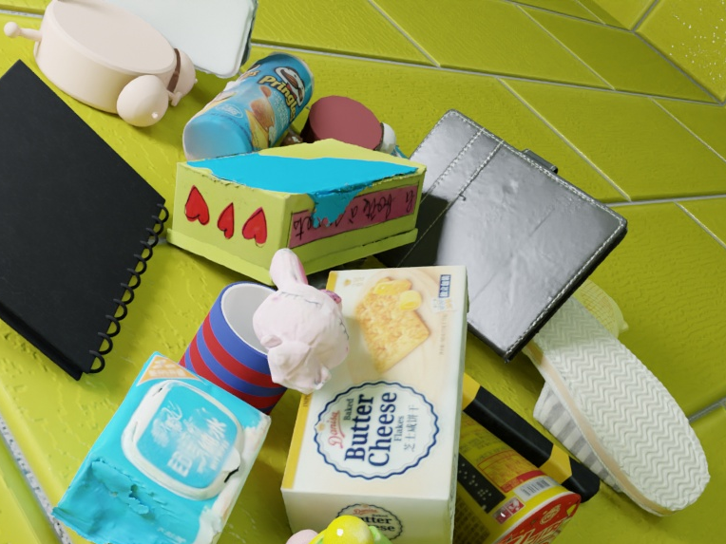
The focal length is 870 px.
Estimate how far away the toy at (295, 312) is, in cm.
56.1
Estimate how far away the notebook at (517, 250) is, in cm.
81.3
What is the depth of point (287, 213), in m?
0.719
